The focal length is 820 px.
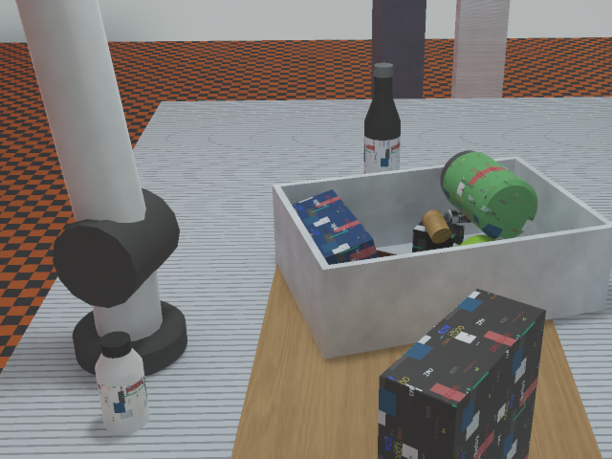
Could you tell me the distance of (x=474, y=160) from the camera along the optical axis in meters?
1.102

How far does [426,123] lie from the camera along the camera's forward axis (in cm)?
175.9

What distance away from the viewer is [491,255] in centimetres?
97.1

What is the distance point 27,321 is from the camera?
230.1cm

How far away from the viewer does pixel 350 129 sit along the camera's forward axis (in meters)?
1.733

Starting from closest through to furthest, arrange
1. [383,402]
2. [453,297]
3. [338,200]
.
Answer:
1. [383,402]
2. [453,297]
3. [338,200]

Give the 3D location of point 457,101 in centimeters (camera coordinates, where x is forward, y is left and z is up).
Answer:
(190.0, -35.3, 29.8)

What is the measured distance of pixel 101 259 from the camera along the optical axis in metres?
0.890

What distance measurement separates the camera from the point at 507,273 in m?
0.988

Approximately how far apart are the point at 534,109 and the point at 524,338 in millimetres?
1314

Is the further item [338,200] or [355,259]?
[338,200]

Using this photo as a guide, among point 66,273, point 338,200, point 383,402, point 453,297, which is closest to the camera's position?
point 383,402

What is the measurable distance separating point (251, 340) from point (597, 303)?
0.446 metres

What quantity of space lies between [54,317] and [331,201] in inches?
15.38

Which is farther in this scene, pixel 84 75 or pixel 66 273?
pixel 66 273

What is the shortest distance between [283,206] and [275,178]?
0.410m

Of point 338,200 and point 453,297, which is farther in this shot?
point 338,200

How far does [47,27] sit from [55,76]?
0.049m

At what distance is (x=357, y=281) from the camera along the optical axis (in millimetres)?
937

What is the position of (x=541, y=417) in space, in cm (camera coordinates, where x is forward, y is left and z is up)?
(86.3, -25.0, -20.0)

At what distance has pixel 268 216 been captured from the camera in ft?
4.411

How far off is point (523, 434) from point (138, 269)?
43.6 centimetres

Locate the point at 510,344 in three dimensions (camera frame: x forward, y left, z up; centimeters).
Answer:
(60.5, -15.2, -8.6)
